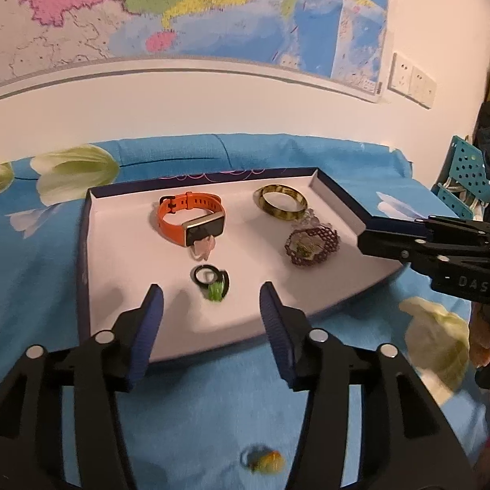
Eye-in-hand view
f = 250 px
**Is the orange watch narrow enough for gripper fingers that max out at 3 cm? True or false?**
False.

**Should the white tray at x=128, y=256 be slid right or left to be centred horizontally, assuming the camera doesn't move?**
right

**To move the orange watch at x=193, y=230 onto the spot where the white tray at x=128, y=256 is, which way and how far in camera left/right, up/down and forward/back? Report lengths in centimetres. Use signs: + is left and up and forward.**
(+6, -2, -1)

